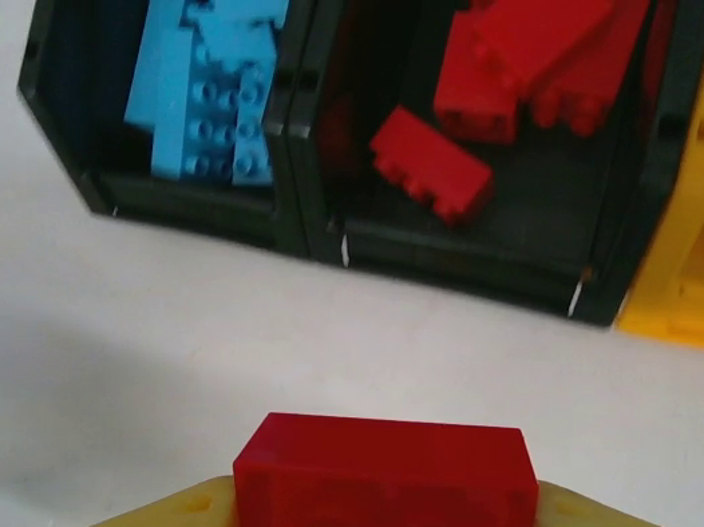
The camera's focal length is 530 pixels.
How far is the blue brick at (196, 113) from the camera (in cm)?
22.4
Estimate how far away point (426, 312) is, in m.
0.240
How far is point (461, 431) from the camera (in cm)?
9.2
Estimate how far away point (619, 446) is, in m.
0.217
